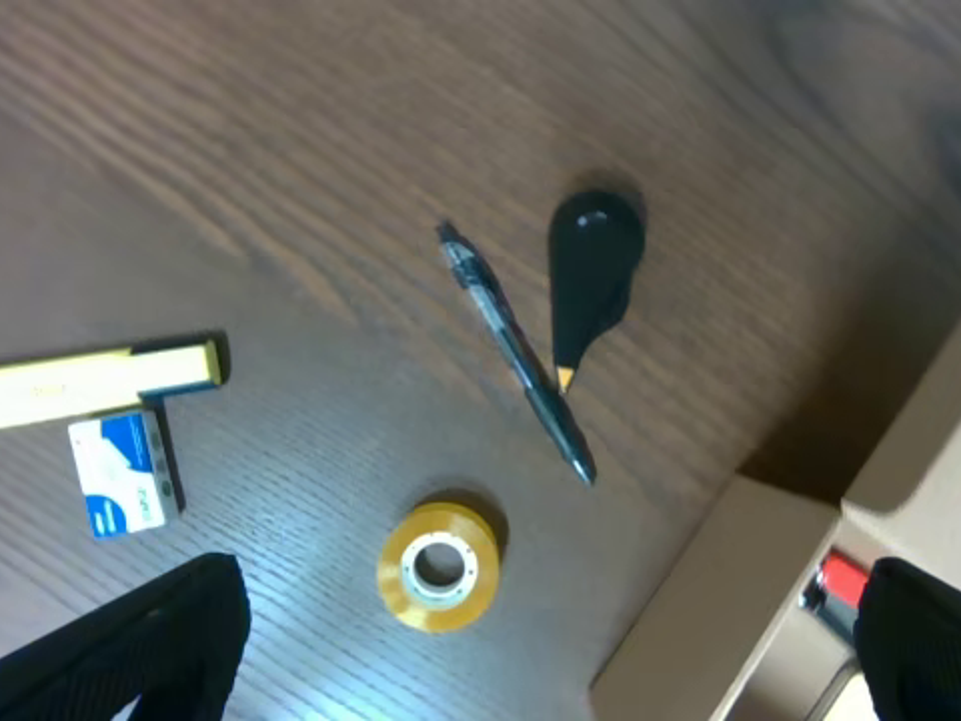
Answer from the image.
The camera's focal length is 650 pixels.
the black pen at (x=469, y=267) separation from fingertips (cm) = 23.2
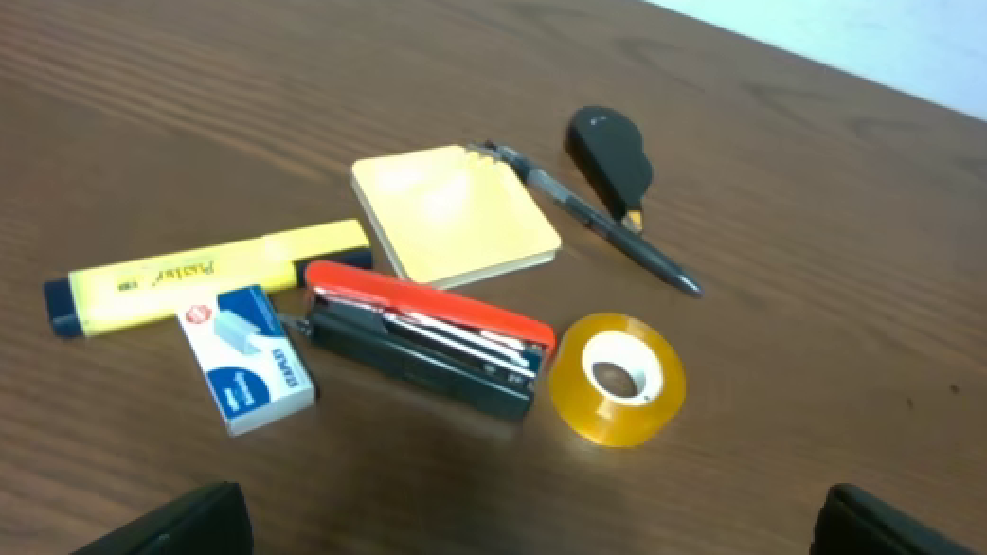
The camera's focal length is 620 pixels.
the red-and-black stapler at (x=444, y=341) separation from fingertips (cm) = 15.1
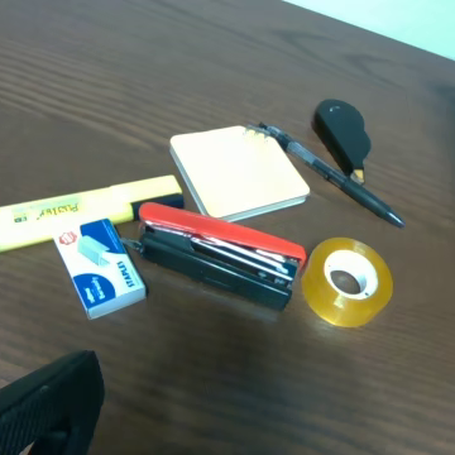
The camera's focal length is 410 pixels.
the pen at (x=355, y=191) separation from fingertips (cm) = 24.3
